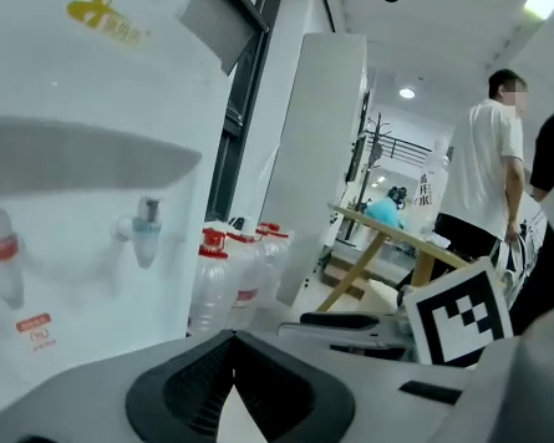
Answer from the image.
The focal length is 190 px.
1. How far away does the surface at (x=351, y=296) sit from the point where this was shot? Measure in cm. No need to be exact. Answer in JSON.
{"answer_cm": 169}
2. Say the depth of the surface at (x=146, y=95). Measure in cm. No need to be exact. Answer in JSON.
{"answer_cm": 11}
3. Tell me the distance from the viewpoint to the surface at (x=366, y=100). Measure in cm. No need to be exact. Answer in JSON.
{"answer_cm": 152}
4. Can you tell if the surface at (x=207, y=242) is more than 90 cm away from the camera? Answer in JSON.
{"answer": false}
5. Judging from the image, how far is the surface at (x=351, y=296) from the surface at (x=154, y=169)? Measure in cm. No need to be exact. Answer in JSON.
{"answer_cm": 190}
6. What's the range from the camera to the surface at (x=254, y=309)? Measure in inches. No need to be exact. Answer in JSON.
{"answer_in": 36}
